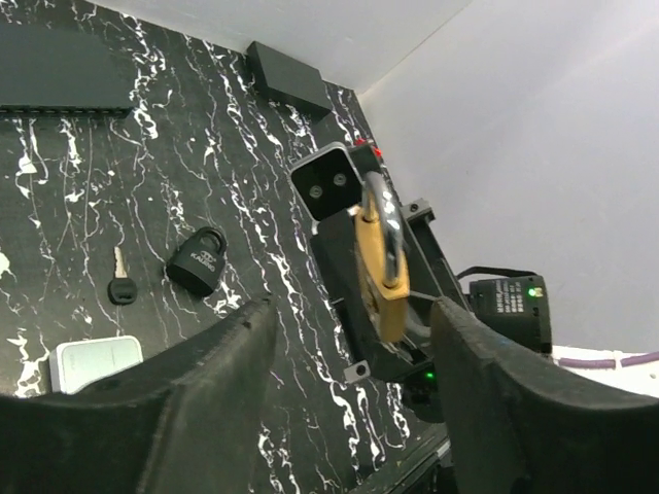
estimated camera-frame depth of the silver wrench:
silver wrench not found
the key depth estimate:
18 inches
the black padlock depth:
20 inches
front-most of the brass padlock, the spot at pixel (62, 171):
the brass padlock
